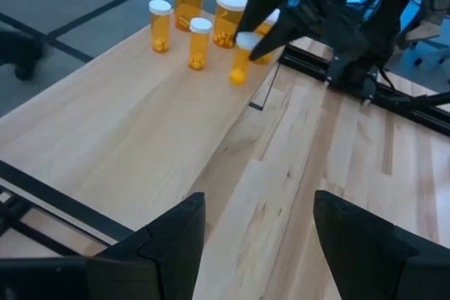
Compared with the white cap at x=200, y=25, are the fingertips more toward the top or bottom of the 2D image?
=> bottom
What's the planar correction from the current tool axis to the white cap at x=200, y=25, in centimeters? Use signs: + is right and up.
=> (-5.2, 9.1)
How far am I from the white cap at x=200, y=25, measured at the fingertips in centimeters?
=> 28.6
